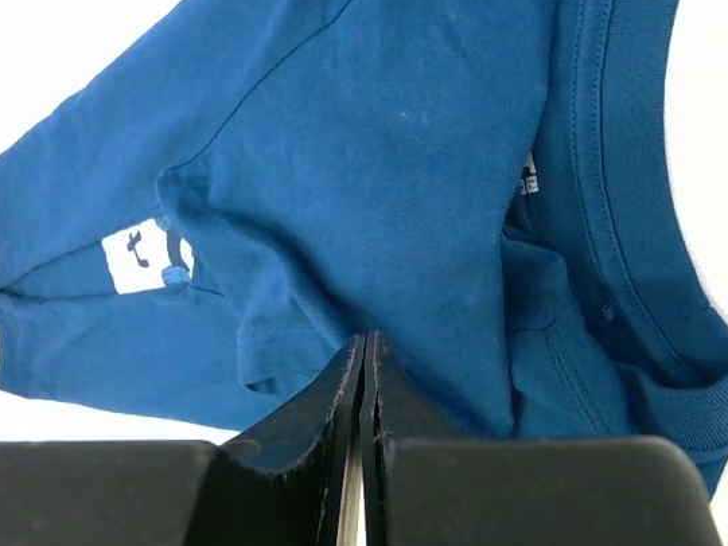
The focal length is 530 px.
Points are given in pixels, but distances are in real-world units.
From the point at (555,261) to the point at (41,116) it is 14.8 in.
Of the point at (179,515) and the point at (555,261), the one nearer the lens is the point at (179,515).
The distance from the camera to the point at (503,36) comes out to 6.5 in.
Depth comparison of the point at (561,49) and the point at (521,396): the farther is the point at (521,396).
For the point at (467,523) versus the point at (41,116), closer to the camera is the point at (467,523).
